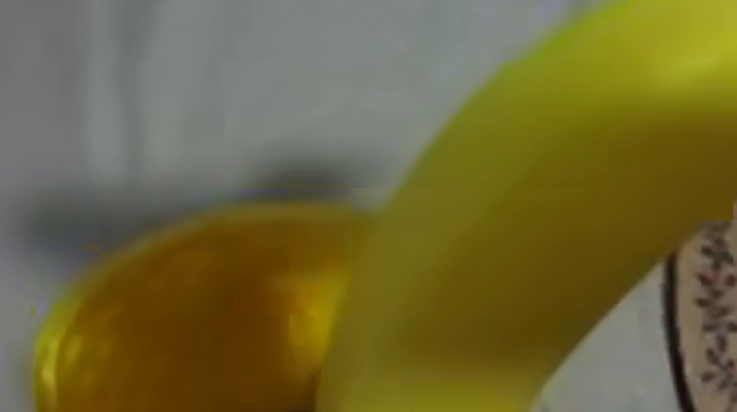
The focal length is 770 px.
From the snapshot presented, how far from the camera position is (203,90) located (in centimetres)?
40.9

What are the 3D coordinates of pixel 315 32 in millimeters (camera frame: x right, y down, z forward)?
(-28, -93, 404)

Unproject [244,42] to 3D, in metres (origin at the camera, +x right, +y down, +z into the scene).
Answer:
(-0.068, -0.089, 0.409)

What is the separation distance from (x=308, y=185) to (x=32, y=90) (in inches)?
6.99

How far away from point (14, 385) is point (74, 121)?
0.157m

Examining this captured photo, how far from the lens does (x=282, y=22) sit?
407 millimetres

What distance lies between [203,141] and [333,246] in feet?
0.434

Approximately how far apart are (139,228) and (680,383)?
0.295 metres

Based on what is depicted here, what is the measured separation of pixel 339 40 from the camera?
0.401m

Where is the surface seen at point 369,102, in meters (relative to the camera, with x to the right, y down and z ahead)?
(0.000, -0.054, 0.396)

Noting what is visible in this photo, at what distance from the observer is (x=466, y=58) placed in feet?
1.278

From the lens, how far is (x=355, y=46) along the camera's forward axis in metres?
0.400

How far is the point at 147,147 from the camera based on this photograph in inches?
16.10

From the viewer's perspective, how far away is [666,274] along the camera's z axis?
1.196 feet

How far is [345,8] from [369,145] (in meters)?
0.076

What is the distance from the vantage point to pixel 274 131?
0.402m

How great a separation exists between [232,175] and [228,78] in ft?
0.175

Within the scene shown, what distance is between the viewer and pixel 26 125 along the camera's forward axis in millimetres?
416
